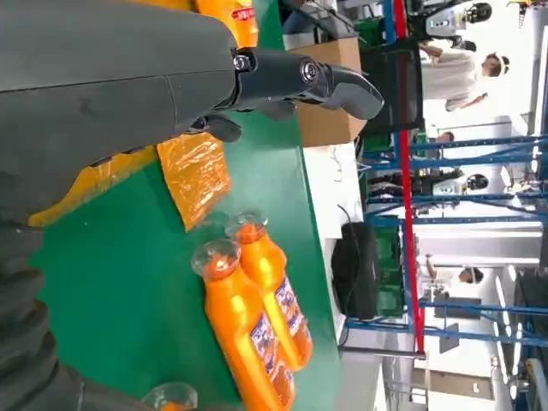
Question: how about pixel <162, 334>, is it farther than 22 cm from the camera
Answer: yes

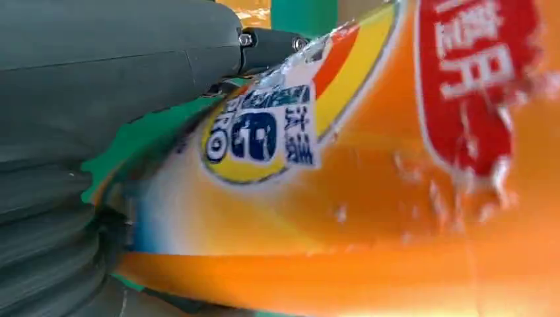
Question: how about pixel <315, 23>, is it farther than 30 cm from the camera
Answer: yes

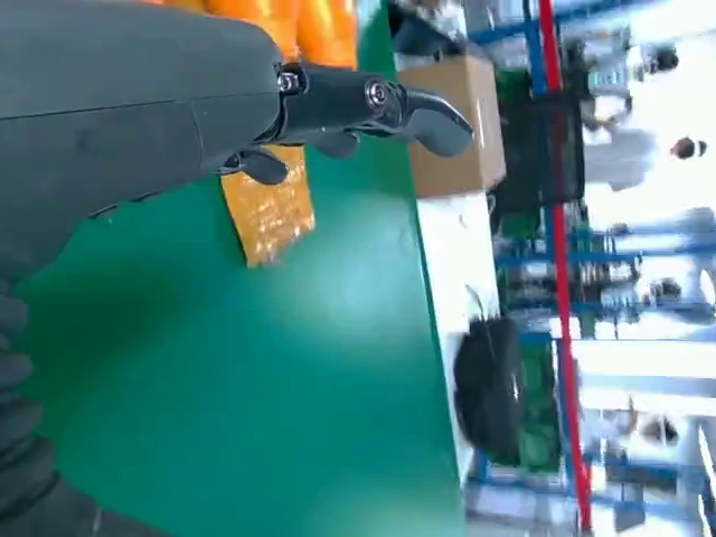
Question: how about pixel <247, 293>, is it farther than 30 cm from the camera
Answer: yes

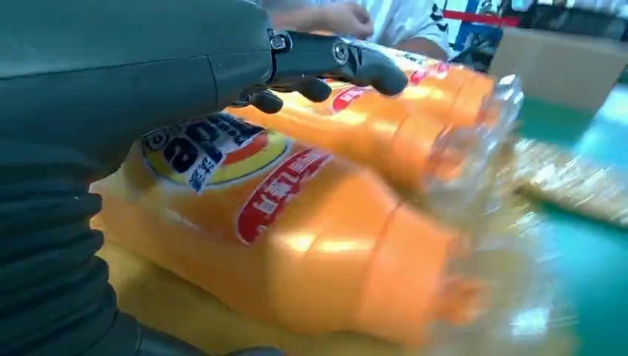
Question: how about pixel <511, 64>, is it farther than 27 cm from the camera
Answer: yes

